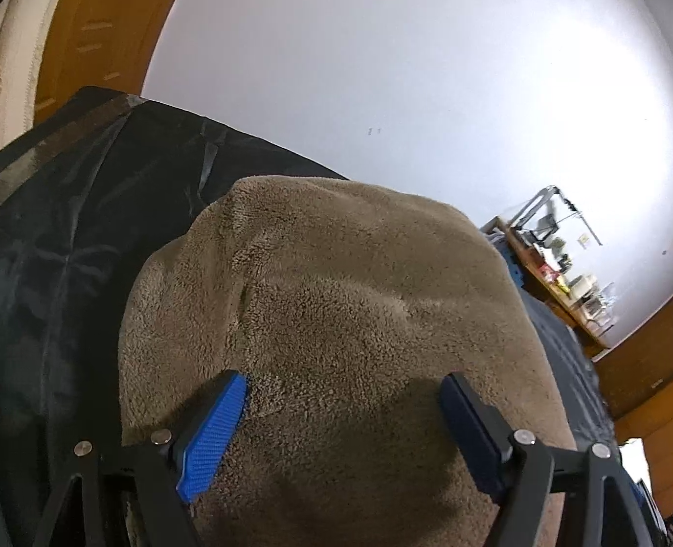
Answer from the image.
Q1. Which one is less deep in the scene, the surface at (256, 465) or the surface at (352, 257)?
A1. The surface at (256, 465).

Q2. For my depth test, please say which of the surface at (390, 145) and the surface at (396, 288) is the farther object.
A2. The surface at (390, 145).

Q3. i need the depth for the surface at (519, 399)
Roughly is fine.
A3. Approximately 11 centimeters.

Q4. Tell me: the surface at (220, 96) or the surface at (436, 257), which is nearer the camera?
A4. The surface at (436, 257).

